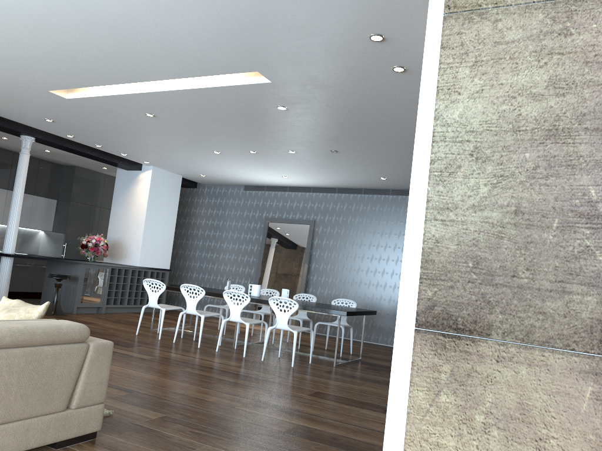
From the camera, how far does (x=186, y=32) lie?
4.28 meters

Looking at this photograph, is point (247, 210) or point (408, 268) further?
point (247, 210)

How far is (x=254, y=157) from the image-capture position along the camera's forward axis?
8711 millimetres

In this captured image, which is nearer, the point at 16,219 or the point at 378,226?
the point at 16,219

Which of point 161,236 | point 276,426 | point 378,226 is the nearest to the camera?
point 276,426

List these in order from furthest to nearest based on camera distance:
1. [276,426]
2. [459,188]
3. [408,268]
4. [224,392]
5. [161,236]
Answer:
1. [161,236]
2. [224,392]
3. [276,426]
4. [408,268]
5. [459,188]

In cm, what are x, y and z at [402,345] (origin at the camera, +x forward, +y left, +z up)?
(240, -47, -55)

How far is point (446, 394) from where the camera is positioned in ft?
4.97

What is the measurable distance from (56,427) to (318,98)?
391 cm

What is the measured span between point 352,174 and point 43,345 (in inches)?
275

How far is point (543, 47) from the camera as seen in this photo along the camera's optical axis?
1.52 meters

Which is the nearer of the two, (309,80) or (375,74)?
(375,74)

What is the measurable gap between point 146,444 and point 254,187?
29.2 ft

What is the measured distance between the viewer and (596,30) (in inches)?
57.7

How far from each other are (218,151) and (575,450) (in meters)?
7.77

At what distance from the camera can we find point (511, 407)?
143 centimetres

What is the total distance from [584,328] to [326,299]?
9.18 metres

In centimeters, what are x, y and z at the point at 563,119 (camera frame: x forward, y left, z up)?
(147, -74, 30)

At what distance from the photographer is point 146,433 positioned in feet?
11.1

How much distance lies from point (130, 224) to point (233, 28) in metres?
7.36

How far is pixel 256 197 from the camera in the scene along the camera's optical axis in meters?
11.6

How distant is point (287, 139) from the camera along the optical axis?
733 centimetres

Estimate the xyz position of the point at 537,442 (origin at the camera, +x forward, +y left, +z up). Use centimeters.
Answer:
(139, -63, -58)
